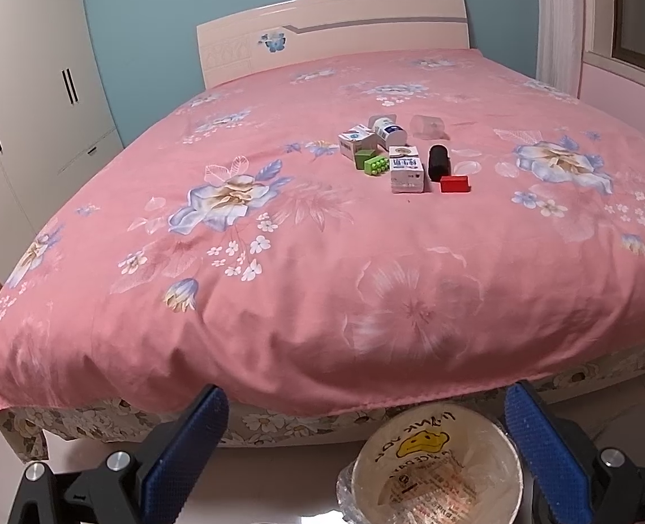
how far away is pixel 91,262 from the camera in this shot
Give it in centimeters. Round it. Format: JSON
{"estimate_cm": 52}
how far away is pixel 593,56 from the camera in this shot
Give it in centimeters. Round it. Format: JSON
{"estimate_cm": 131}
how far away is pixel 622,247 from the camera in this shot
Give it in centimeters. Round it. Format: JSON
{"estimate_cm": 33}
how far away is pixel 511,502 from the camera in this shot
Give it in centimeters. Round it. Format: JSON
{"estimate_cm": 35}
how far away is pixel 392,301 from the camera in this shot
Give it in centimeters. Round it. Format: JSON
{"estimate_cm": 36}
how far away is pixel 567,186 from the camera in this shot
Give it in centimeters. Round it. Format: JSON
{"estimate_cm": 44}
